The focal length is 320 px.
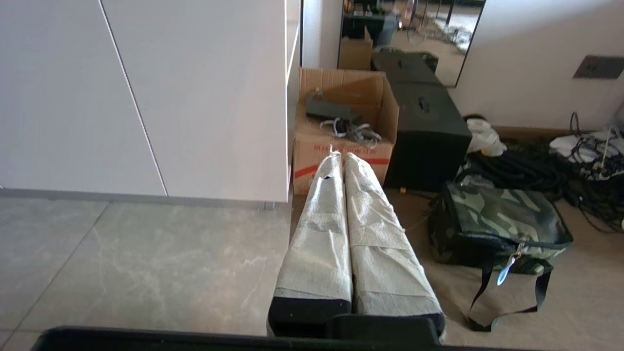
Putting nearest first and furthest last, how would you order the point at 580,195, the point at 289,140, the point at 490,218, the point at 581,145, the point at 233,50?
the point at 233,50 → the point at 490,218 → the point at 289,140 → the point at 580,195 → the point at 581,145

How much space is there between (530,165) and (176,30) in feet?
4.228

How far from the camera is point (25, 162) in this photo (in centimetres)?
85.3

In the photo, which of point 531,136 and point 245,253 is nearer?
point 245,253

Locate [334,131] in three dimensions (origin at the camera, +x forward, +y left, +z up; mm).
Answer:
(954, -61, 148)

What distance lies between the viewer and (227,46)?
63.0cm

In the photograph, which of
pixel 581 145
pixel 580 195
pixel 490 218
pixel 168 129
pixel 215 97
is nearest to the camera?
pixel 215 97

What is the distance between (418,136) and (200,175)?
67.1 centimetres

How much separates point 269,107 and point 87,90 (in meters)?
0.419

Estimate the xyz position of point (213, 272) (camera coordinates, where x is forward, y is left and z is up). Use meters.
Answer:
(0.857, 0.278, -0.251)

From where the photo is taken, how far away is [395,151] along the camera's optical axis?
40.97 inches

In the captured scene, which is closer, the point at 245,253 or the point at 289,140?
the point at 245,253

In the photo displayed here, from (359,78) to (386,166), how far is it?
32.3 centimetres

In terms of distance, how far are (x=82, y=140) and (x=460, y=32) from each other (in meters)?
1.281

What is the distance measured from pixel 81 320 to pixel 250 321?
0.410 meters

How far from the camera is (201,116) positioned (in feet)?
2.433

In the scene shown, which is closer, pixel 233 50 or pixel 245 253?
pixel 233 50

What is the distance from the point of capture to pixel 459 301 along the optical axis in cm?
83.2

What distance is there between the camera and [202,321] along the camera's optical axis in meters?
0.751

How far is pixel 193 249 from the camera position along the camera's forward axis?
2.995ft

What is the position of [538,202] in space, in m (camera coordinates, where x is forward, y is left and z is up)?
(0.881, -0.633, -0.060)

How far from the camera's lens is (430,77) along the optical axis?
128.3cm

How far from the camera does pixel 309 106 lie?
1024 mm
